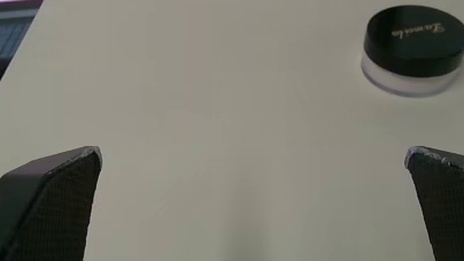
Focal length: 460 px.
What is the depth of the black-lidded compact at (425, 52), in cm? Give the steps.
Actual size ≈ 5.0 cm
Opposite edges: (364, 40), (462, 60)
Size in the image = √((462 − 364)² + (60 − 40)²) = 100 px
Depth = focal length × actual size ÷ size in the image = 460 × 5.0 ÷ 100 = 23.0 cm
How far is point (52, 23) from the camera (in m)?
0.336
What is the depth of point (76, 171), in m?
0.086
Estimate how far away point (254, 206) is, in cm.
20.2
